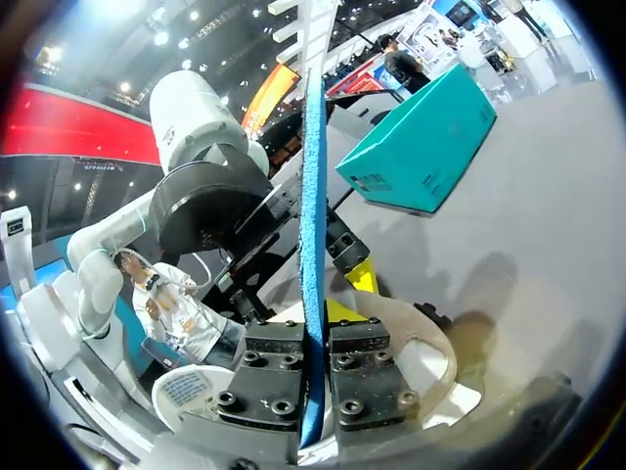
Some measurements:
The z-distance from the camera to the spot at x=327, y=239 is 0.14 m.
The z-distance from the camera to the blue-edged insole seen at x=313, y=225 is 0.08 m.
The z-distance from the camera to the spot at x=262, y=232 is 0.16 m.
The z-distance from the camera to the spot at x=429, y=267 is 0.22 m.
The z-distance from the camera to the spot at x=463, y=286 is 0.16 m.
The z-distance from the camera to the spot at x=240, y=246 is 0.17 m.
